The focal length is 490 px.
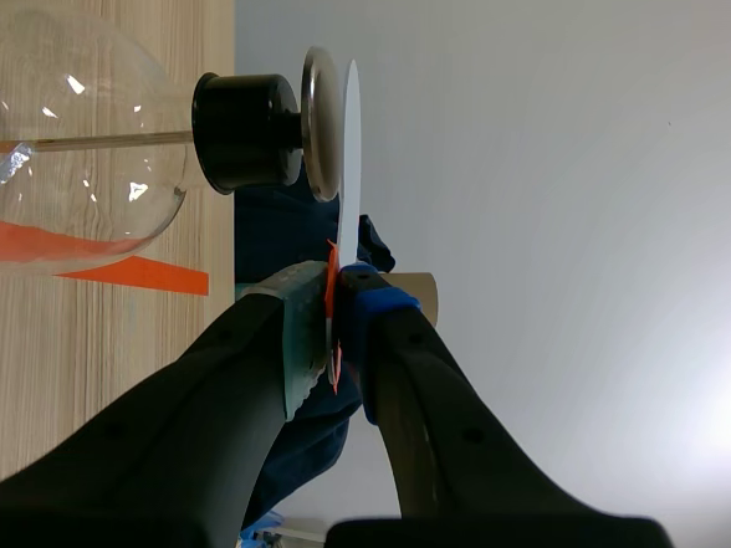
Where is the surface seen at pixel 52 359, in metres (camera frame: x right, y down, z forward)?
(-0.154, 0.042, 0.242)

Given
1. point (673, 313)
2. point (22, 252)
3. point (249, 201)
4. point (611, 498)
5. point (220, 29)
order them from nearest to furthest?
1. point (22, 252)
2. point (220, 29)
3. point (249, 201)
4. point (673, 313)
5. point (611, 498)

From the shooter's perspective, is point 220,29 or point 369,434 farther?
point 369,434

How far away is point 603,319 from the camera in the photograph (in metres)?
1.15

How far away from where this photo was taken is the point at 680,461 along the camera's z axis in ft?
4.94

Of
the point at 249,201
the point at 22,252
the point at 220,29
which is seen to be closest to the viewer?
the point at 22,252

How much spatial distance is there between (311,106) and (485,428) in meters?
0.10

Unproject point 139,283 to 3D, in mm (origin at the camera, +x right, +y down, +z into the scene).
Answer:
(-147, 6, 320)

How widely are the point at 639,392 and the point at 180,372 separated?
4.890 feet

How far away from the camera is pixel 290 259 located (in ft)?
1.78

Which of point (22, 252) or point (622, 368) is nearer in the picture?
point (22, 252)

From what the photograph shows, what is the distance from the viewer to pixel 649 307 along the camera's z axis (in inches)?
43.98

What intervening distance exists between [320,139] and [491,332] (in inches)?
43.96

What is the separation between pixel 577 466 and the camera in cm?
155.6

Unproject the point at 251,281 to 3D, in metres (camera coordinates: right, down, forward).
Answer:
(-0.127, 0.008, 0.550)

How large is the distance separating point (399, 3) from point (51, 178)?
705 mm

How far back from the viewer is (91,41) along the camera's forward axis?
10.86 inches

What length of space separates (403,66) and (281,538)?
1741 millimetres

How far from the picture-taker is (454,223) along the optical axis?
1.01m

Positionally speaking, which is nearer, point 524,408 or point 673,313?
point 673,313

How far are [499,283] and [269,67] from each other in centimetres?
65.9

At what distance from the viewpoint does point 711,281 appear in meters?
1.06

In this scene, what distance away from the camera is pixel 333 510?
182.6cm
